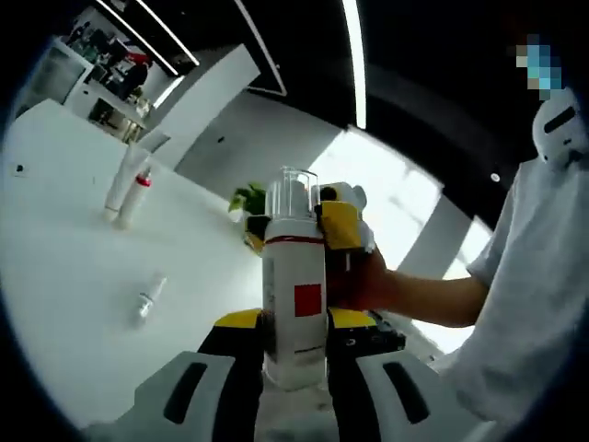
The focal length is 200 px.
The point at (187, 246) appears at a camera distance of 516 mm.
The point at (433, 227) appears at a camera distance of 2164 mm.
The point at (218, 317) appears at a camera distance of 360 mm.
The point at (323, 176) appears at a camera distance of 2640 mm.
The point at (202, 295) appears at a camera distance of 386 mm.
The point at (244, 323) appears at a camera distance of 85 mm.
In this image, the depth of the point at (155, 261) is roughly 343 mm.
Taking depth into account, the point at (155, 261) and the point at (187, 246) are 175 mm apart.
